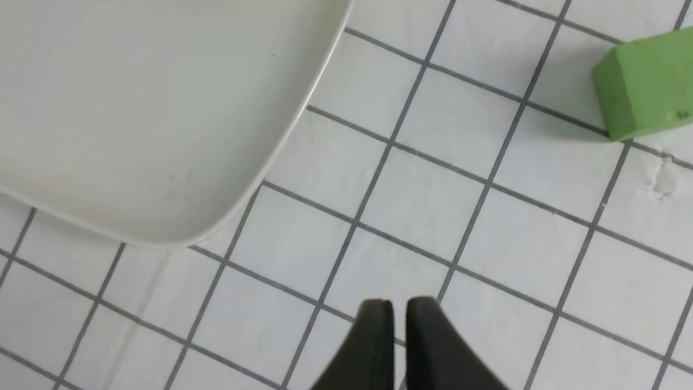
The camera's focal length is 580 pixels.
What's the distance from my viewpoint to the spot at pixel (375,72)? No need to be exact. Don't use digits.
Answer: Twenty-seven centimetres
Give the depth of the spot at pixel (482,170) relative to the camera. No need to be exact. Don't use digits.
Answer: Twenty-six centimetres
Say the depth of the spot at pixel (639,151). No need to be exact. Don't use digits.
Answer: Twenty-five centimetres
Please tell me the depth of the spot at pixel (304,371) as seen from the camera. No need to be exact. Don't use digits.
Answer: Twenty-seven centimetres
